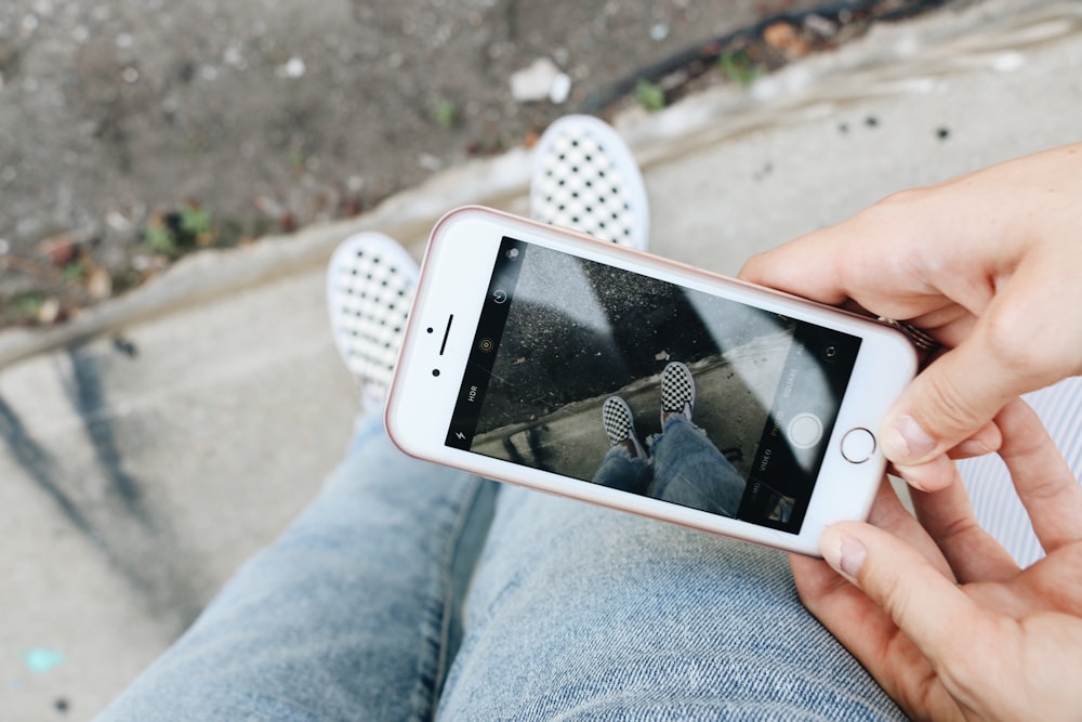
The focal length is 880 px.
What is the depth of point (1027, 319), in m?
0.194
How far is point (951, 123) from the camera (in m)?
0.353
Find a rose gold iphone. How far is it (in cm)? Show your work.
Pixel: (642, 381)
Edges: (408, 325), (875, 442)
Span in pixels = √((875 - 408)² + (442 - 325)²) = 481 px
Physical span ≈ 13.3 cm
Depth = focal length × physical span / span in pixels = 880 × 13.3 / 481 = 24.3 cm
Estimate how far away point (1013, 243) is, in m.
0.203
